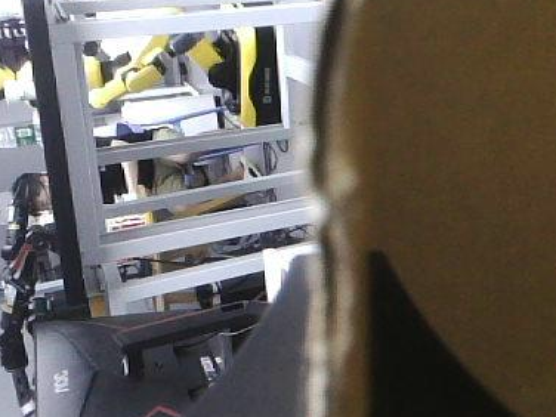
Q: Tell me the distance from the camera to pixel (206, 49). (in cm) Just the number.
A: 353
Q: Could you estimate how far pixel (0, 167) is from the camera in cm? Just the number.
A: 501
Q: What depth would a depth sensor at the camera report for pixel (9, 6) in cm? Just the number.
A: 267
Q: Between pixel (126, 339) and pixel (102, 300), which is nearer the lens?
A: pixel (126, 339)
Q: Estimate the distance between the camera and pixel (178, 232). (in cm) Just the number.
A: 214
Q: Distance of pixel (490, 416) from the lens in cm? Just the number.
A: 7
Q: I'd like to know the distance between pixel (9, 6) and pixel (206, 49). (in cm) Just the number.
A: 106
